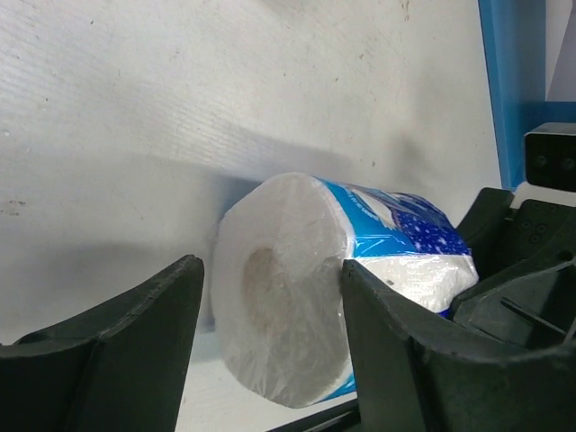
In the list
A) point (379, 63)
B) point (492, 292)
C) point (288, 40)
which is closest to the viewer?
point (492, 292)

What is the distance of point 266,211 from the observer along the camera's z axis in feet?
0.569

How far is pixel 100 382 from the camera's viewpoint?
6.9cm

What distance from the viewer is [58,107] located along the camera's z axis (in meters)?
0.149

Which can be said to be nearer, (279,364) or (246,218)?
(279,364)

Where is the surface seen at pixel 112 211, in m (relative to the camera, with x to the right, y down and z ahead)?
(-0.078, -0.002, 0.173)

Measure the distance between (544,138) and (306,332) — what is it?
226mm

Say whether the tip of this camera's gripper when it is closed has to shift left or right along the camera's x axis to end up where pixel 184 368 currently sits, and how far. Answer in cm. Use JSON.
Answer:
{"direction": "left", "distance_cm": 2.7}

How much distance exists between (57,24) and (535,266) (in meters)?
0.255

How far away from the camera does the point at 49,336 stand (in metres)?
0.074

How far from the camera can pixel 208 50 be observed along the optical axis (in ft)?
0.631

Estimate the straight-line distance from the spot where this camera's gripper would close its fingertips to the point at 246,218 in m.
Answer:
0.041

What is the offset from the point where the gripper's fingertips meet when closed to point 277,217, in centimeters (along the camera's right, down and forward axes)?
(0.3, -1.8, 1.9)

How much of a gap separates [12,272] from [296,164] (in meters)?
0.167

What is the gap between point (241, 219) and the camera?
186 millimetres

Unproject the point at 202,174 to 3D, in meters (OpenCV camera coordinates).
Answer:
(-0.045, -0.022, 0.204)

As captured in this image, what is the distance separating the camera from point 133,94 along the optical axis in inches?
6.68

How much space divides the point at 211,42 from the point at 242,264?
0.362 feet

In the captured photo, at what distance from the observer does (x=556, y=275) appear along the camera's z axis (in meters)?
0.225

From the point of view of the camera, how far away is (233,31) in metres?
0.201

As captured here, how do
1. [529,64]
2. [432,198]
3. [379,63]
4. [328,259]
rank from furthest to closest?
1. [529,64]
2. [432,198]
3. [379,63]
4. [328,259]

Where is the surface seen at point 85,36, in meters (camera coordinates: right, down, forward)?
(-0.079, -0.071, 0.151)

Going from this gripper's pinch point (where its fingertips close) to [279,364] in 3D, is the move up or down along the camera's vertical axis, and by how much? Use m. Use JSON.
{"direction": "down", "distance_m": 0.043}

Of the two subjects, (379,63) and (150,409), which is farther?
(379,63)

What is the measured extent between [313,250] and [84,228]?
3.88 inches

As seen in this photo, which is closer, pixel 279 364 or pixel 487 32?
pixel 279 364
